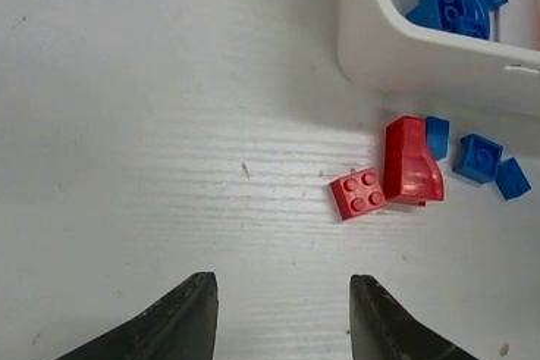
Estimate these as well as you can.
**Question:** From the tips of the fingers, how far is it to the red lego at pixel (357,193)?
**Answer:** Roughly 0.076 m.

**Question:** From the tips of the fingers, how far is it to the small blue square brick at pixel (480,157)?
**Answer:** Roughly 0.121 m.

